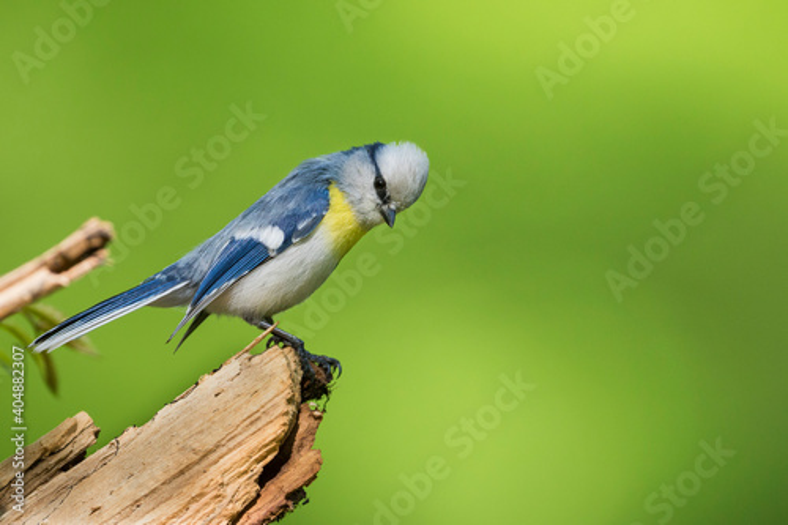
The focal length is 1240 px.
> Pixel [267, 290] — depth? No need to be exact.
13 in
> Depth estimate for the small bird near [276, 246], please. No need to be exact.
13 in
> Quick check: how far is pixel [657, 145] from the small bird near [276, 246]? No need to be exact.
6 in
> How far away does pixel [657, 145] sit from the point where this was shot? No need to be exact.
17 in
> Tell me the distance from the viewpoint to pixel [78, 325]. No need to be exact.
12 in
